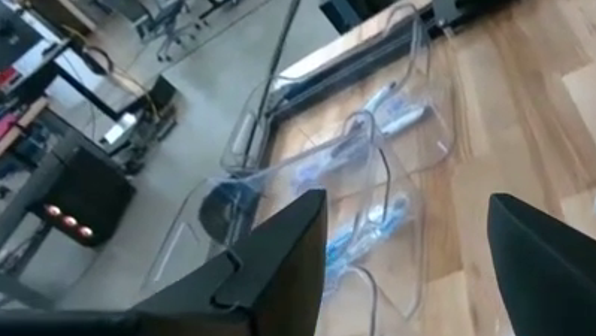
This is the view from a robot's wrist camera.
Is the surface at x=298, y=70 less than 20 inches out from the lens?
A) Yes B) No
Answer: B) No
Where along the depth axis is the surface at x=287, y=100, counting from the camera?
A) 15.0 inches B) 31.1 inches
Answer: B) 31.1 inches
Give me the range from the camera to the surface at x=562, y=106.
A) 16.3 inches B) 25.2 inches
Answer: A) 16.3 inches
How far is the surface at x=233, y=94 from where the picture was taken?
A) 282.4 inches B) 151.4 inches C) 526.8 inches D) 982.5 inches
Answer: B) 151.4 inches
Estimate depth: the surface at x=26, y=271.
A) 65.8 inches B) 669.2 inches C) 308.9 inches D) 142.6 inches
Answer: D) 142.6 inches
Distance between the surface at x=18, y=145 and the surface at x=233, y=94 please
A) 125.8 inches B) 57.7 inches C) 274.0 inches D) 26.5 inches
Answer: B) 57.7 inches
